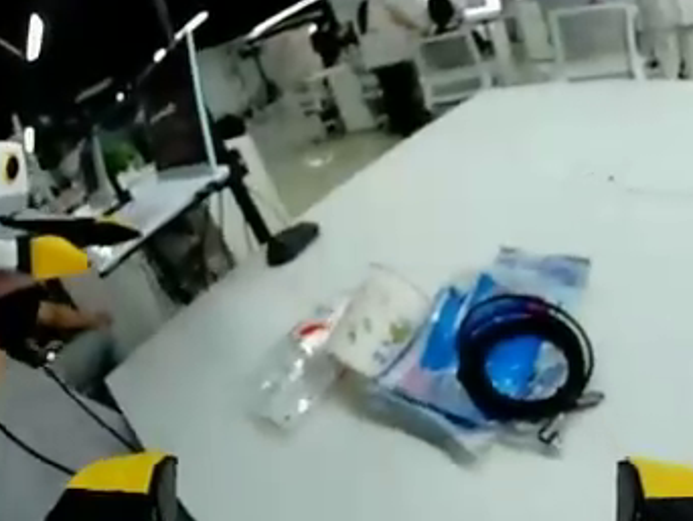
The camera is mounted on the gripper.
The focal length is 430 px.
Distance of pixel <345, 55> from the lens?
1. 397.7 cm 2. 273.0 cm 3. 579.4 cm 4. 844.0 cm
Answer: 1. 397.7 cm
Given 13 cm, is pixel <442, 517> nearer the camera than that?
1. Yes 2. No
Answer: 2. No
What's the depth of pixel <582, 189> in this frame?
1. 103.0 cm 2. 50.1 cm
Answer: 2. 50.1 cm
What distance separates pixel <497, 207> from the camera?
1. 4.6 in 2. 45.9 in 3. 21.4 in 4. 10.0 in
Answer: 3. 21.4 in
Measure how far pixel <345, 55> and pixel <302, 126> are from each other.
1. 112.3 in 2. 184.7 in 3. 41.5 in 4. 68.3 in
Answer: 3. 41.5 in
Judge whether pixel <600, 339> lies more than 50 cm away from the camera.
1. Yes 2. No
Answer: 2. No
